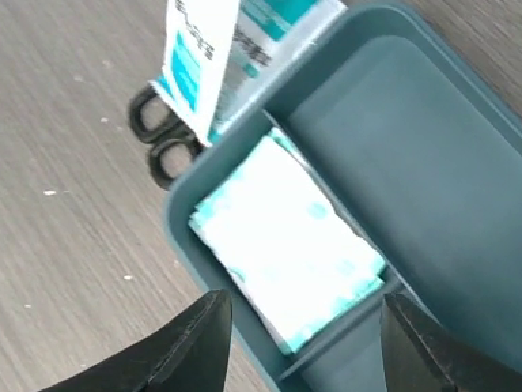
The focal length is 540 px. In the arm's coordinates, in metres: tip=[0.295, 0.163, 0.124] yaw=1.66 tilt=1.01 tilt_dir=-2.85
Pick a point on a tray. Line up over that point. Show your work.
Tray: at (487, 230)
Where the gripper would land: (379, 301)
Error right in the image ≈ 0.050 m
Error up in the image ≈ 0.032 m
Image right, in the arm's axes = (cos(yaw), sin(yaw)) = (cos(1.66), sin(1.66)) = (-0.089, 0.996)
Image up, in the arm's axes = (-sin(yaw), cos(yaw)) = (-0.996, -0.089)
Move = error right × image right + error up × image up = 0.050 × (-0.089, 0.996) + 0.032 × (-0.996, -0.089) = (-0.036, 0.047) m
New position = tip + move = (0.295, 0.163) + (-0.036, 0.047) = (0.259, 0.210) m
Length of the move = √((-0.036)² + 0.047²) = 0.059 m
Lined up already (within 0.02 m)? 0.059 ≥ 0.02, so no
